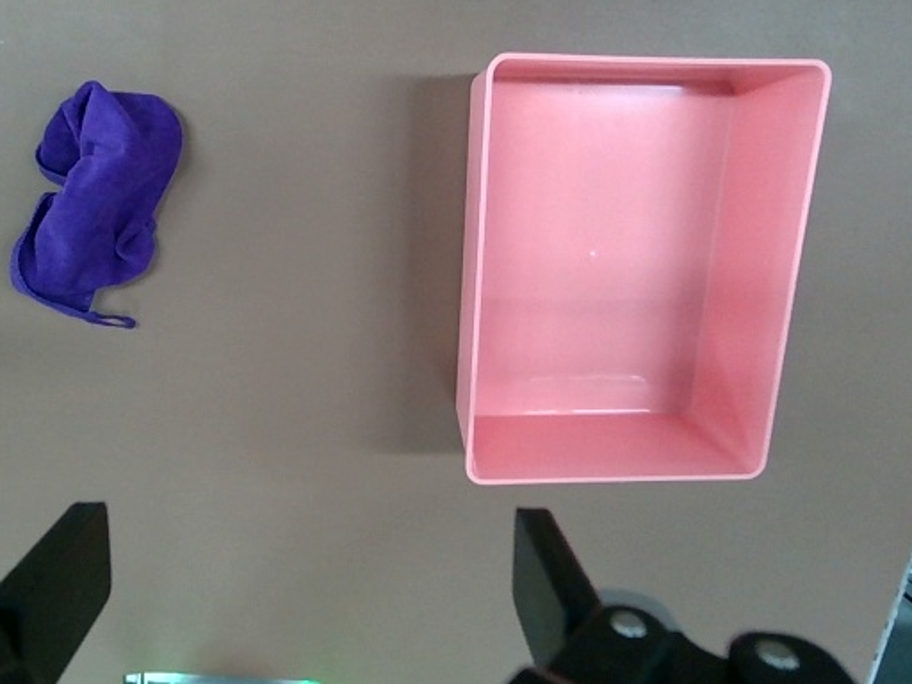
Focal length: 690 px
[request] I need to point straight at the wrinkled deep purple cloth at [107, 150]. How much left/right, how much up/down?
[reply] 17.2 centimeters left / 10.7 centimeters up.
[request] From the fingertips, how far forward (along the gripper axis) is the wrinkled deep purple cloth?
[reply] Approx. 35.2 centimeters.
